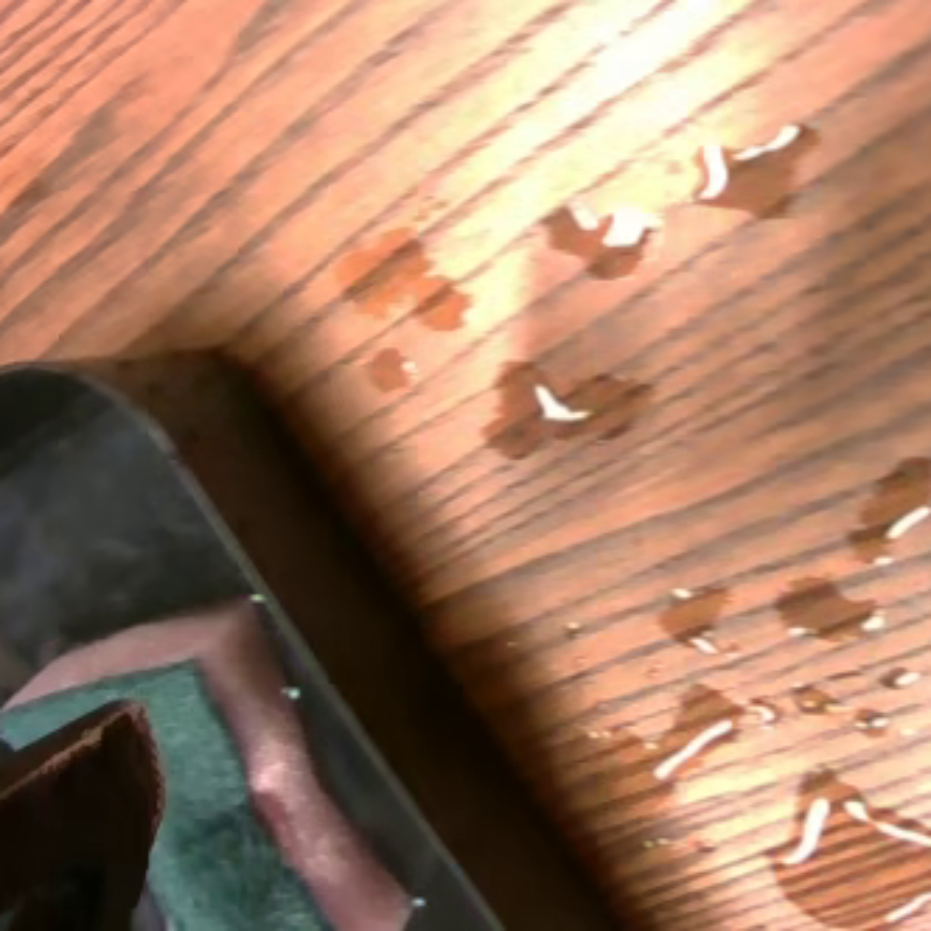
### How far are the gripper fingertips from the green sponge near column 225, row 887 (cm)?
14.2 cm.

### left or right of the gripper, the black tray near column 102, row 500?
Left.

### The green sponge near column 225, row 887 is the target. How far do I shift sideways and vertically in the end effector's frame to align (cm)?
Left 7.8 cm, then down 10.0 cm.

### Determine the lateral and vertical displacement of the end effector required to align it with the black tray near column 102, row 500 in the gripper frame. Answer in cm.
Left 11.0 cm, then down 2.9 cm.

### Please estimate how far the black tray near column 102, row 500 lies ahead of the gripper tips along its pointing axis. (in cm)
10.5 cm.

